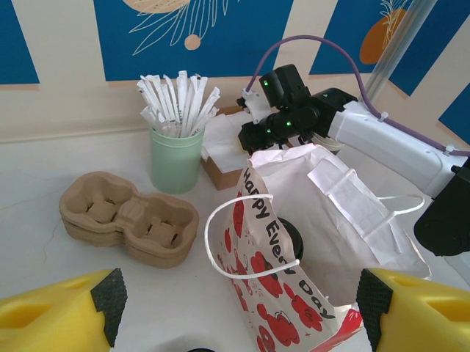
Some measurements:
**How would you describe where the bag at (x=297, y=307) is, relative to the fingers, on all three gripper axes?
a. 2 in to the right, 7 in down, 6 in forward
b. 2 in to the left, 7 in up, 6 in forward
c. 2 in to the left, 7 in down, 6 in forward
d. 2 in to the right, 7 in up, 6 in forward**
a

